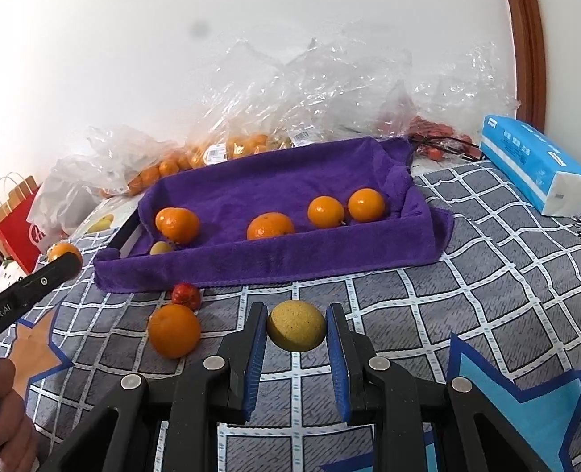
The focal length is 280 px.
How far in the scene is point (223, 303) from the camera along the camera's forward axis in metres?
0.215

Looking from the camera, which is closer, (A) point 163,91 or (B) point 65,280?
(B) point 65,280

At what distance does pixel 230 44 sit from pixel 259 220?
16.05 inches

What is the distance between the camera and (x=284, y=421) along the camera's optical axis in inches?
4.98

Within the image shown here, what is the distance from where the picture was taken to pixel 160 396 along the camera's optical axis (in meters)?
0.062

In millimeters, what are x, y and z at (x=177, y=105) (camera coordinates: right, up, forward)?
(-242, 278, 505)

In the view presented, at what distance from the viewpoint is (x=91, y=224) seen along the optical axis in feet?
1.406

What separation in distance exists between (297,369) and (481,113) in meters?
0.481

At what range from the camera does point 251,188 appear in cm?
36.8

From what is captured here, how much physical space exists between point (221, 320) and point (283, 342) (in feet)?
0.366

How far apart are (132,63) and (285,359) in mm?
635

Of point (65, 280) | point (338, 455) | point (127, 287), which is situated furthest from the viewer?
point (127, 287)

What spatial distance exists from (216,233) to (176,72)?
40.5 cm

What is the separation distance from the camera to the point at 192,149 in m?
0.499

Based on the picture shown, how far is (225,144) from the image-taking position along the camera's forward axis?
451 mm

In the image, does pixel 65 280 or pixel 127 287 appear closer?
pixel 65 280

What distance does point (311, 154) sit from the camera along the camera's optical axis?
367 millimetres

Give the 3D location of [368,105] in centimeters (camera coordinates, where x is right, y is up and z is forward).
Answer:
(10.9, 18.6, 34.9)

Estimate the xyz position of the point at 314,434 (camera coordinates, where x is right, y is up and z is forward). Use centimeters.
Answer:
(1.2, -10.5, 11.8)

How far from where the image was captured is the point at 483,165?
0.941ft

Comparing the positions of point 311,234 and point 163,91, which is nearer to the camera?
point 311,234

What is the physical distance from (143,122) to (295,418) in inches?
25.11

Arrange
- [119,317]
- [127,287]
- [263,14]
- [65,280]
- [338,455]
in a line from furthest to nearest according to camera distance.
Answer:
[263,14]
[127,287]
[119,317]
[65,280]
[338,455]
